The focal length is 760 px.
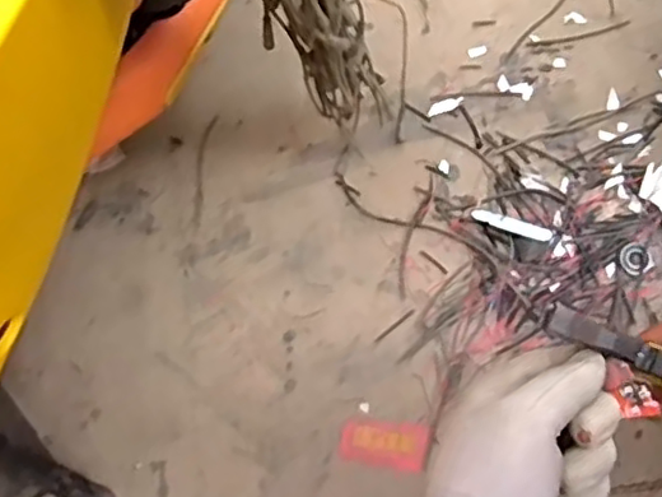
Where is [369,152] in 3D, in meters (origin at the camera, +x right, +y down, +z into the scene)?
(0.049, -0.111, 0.885)

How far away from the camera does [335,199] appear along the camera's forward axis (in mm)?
883

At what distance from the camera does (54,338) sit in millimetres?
892

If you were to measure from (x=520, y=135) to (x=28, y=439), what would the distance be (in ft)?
2.058

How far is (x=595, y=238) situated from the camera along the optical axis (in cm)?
80.7

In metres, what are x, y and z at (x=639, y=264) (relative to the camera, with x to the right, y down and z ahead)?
(0.336, 0.017, 0.785)

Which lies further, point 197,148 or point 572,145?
point 197,148

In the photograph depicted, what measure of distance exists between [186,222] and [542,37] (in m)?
0.472

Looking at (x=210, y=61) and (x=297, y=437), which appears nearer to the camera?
(x=297, y=437)

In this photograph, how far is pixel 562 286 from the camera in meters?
0.799

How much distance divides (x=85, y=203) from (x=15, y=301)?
0.300 meters

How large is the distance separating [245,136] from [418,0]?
27.1 centimetres

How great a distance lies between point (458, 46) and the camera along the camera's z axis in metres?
0.907

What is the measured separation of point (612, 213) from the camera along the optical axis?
2.657 ft

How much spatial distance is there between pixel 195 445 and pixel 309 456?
0.122 metres

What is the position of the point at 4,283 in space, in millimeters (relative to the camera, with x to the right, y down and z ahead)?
(-244, 27, 636)

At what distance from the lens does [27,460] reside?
2.624 ft

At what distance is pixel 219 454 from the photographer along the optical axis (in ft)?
2.715

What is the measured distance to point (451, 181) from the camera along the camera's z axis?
2.833 feet

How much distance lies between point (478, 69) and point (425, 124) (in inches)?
3.67
